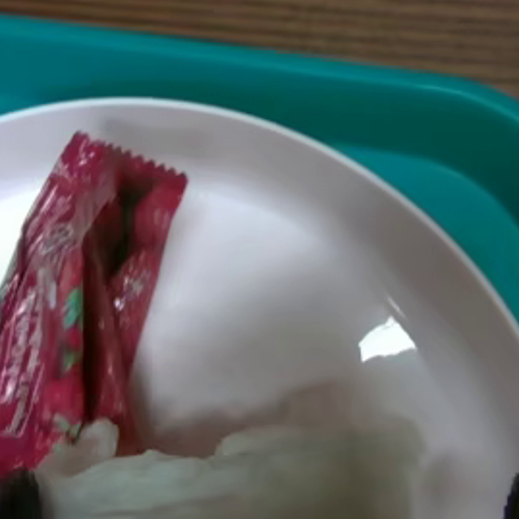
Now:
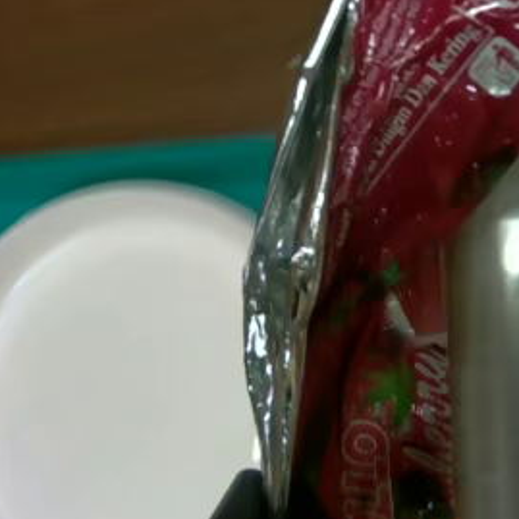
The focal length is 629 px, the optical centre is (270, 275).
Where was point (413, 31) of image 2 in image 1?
moved
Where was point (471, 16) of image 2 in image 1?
moved
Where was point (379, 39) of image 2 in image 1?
moved
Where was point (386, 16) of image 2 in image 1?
moved
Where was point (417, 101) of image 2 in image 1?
moved
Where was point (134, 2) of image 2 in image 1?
out of view
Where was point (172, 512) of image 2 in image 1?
out of view
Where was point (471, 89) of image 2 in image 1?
moved
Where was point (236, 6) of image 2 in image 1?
out of view
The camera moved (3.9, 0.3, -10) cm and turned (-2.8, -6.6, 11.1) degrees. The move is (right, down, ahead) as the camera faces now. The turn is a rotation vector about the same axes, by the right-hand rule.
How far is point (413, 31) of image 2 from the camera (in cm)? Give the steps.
In image 1: it moved, so can't triangulate
Estimated depth: about 8.9 cm
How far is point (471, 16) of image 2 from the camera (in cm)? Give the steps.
In image 1: it moved, so can't triangulate
Estimated depth: about 8.9 cm
